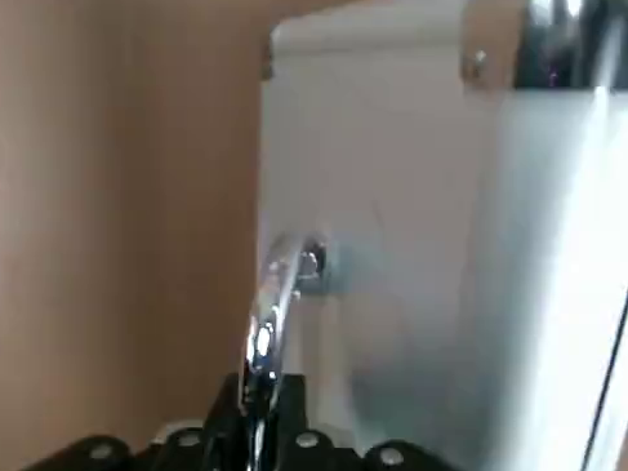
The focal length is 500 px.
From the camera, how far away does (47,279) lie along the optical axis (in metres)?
0.358

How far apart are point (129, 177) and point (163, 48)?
3.55 inches

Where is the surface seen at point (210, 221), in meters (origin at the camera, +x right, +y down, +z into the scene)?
(-0.076, -0.010, 0.364)

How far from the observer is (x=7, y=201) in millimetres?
336

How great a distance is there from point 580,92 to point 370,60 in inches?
2.94

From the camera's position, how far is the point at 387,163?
0.543 ft

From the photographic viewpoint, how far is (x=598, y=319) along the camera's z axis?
13.7cm

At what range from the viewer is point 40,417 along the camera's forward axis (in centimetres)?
39.2

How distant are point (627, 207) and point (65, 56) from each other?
32.2 cm

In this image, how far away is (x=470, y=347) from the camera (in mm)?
136

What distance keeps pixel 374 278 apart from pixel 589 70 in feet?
0.286

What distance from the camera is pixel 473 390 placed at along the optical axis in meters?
0.133

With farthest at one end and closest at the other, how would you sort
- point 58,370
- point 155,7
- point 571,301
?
point 58,370, point 155,7, point 571,301

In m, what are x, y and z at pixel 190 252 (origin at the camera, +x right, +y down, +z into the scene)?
(-0.092, 0.012, 0.369)

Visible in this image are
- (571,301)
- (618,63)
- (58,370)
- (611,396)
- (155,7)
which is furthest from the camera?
(58,370)

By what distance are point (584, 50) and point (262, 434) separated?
0.372ft

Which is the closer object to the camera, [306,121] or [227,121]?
[306,121]

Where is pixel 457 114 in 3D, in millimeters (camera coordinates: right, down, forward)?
(38, -32, 133)

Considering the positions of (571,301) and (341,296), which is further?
(341,296)

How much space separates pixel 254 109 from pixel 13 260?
8.06 inches

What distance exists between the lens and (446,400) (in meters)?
0.140

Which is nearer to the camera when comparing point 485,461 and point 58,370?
point 485,461

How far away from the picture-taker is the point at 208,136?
345 mm
